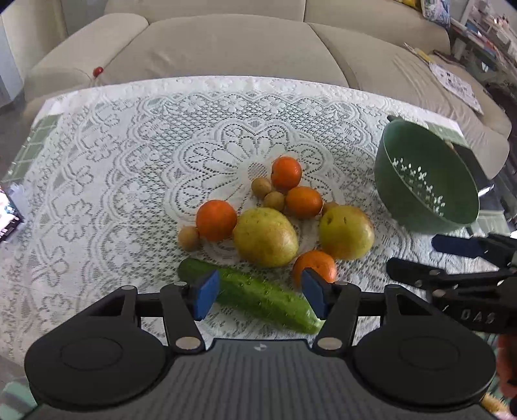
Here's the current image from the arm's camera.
Would the green fruit at [264, 236] overhang the gripper more than the green colander does?
A: no
B: yes
A
If told to leave out the narrower object, which of the green fruit at [264, 236] or the green colander would you keep?
A: the green fruit
B: the green colander
B
Suppose you list the objects from nearest to farthest relative to the camera. Is the green fruit at [264, 236] listed earlier than the green colander?
A: no
B: yes
B
Would the horizontal pixel coordinate of the centre be larger than that of the green colander?
A: yes
B: no
B
If I stand where the camera is, which way do I move my hand to go from the cucumber to the green colander, right or left?
A: right
B: left
A
If you moved straight from the lens to each object at the same pace, which trip, to the green colander or the green fruit at [264, 236], would be slower?
A: the green colander
B: the green fruit
A
